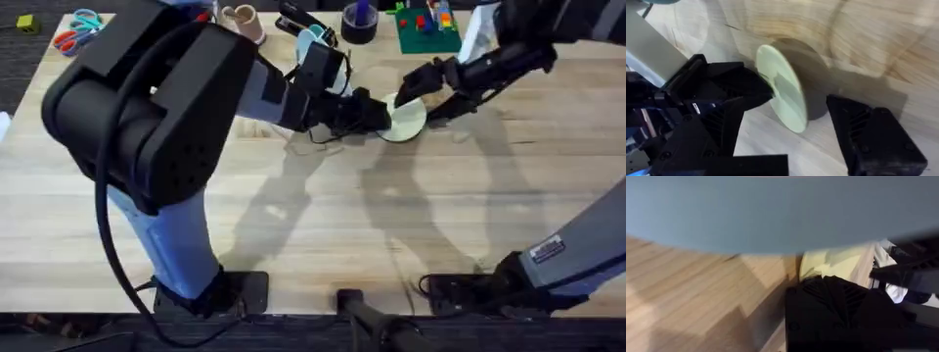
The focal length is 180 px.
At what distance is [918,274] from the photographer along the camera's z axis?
0.531 ft

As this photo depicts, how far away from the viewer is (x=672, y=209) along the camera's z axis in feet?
0.23

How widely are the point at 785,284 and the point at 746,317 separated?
0.05 metres

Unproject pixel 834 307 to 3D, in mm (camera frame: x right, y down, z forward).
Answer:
(43, 34, 144)

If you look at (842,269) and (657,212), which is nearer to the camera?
(657,212)

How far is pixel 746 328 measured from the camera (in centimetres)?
12.3

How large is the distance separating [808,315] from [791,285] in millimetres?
35

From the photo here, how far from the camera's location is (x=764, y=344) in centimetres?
14.6

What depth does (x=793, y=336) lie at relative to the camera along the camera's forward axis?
0.12 m

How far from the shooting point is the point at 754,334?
133 mm

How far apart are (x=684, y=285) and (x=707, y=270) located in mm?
13

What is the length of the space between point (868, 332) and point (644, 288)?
122 mm

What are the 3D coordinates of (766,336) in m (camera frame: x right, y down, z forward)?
(-0.012, 0.058, 0.147)

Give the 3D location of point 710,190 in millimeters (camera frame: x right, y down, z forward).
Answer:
(-32, -34, 81)

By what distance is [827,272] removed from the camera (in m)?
0.20

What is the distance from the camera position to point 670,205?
0.07 metres

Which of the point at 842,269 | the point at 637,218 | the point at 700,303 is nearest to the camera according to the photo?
the point at 637,218

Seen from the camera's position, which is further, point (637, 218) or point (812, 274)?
point (812, 274)

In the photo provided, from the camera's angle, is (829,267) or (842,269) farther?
(842,269)

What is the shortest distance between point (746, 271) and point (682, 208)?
52 millimetres

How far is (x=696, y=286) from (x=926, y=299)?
175.3 cm

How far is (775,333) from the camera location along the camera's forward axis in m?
0.16

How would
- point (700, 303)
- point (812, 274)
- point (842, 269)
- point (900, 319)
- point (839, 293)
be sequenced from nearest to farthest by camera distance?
point (700, 303) < point (900, 319) < point (839, 293) < point (812, 274) < point (842, 269)
